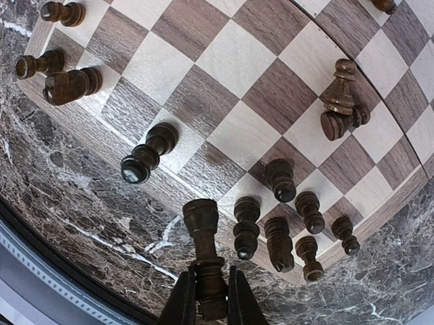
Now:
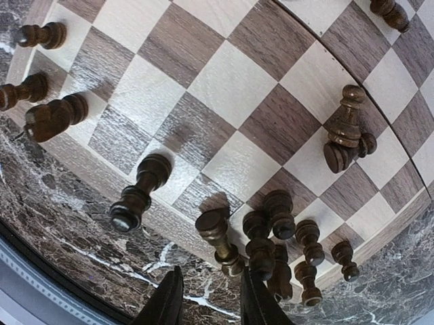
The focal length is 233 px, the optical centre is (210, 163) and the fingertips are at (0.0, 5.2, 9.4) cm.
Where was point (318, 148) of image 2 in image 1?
[315, 118]
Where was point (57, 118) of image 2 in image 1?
[74, 84]
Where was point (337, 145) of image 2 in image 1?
[332, 113]
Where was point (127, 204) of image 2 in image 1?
[138, 157]
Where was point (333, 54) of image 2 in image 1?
[327, 33]
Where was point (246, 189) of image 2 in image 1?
[248, 158]
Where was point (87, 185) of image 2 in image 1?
[94, 161]
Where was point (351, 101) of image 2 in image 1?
[343, 73]
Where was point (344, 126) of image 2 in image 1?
[338, 94]
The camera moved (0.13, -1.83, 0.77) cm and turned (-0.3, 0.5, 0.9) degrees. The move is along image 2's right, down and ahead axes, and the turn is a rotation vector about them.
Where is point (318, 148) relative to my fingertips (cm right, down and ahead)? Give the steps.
In image 1: (315, 118)
Lens distortion: too large to triangulate
Estimated depth: about 11.0 cm
Right of the camera: about 5.5 cm
Down from the camera: about -0.7 cm
Offset = (right, down, depth) - fingertips = (5.5, -0.7, 11.0) - (0.0, 5.2, 9.4) = (5.5, -5.9, 1.6) cm
Between the fingers? no
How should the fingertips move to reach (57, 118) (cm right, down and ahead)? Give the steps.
In image 1: (74, 84)
Lens distortion: too large to triangulate
Estimated depth: about 9.1 cm
Right of the camera: about -7.1 cm
Down from the camera: about -2.1 cm
Offset = (right, down, depth) - fingertips = (-7.1, -2.1, 9.1) - (0.0, 5.2, 9.4) = (-7.1, -7.3, -0.3) cm
Between the fingers? no
